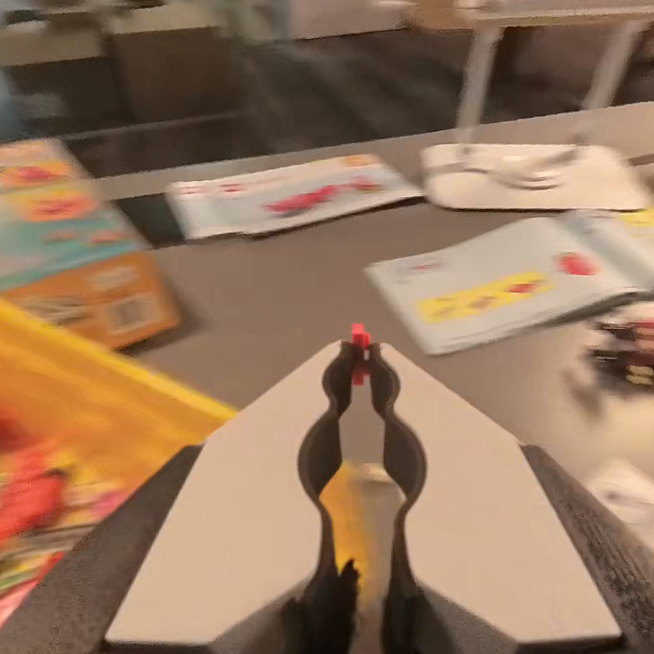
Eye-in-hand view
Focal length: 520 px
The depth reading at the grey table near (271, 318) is 422 mm.
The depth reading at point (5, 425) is 332 mm.
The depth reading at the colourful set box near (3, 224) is 417 mm.
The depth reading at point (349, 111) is 2810 mm.
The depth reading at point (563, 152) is 639 mm.
